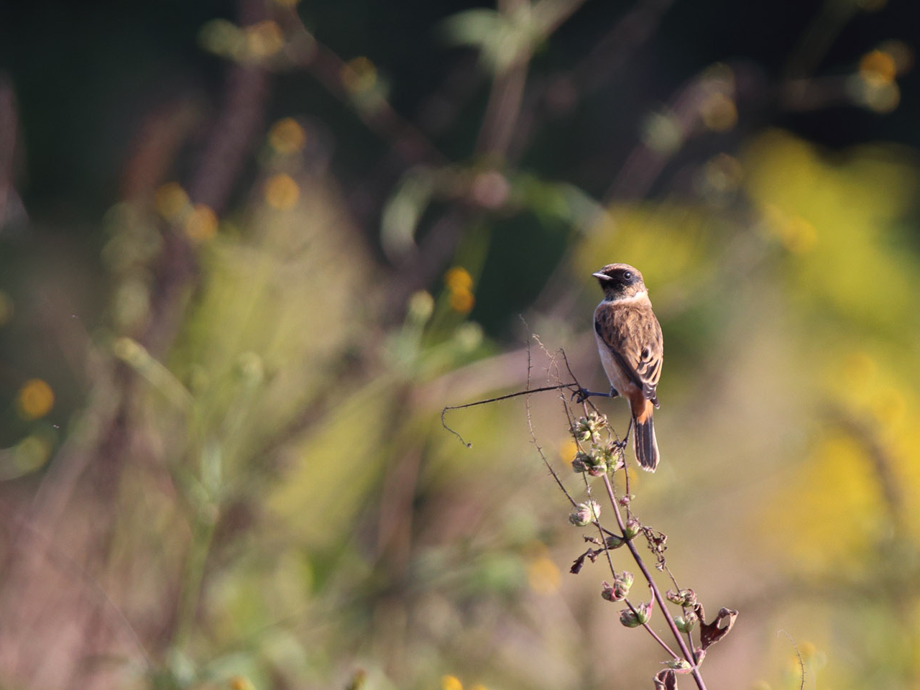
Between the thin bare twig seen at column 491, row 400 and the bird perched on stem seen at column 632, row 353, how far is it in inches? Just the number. 7.3
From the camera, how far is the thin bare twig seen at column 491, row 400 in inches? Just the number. 30.1
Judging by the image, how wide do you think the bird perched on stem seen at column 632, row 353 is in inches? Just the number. 1.5
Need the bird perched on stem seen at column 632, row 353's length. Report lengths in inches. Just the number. 5.1
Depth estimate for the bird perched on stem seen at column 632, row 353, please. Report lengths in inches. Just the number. 36.4
